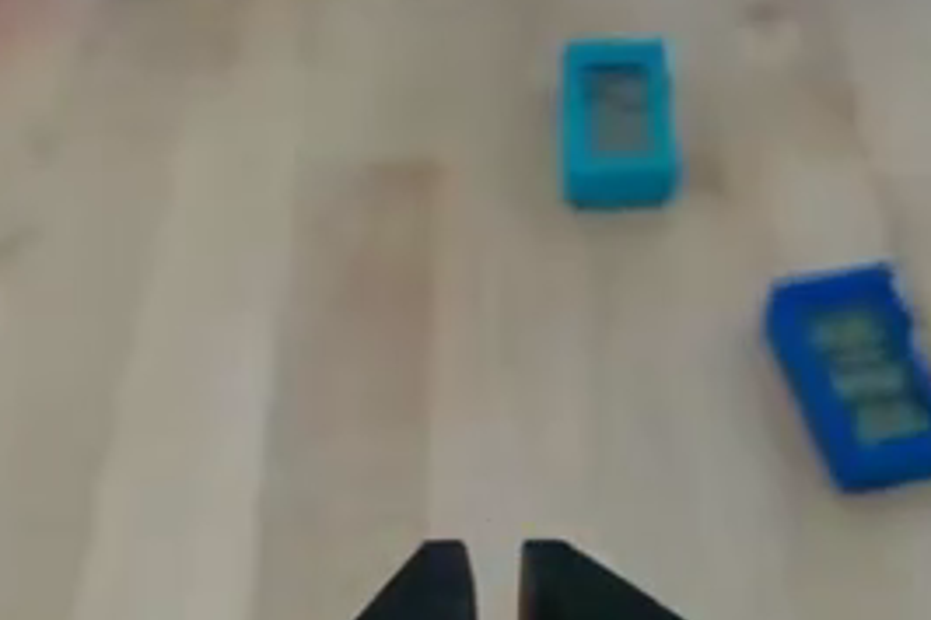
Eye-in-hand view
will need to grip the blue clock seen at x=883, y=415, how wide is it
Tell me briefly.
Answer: Approximately 36 mm.
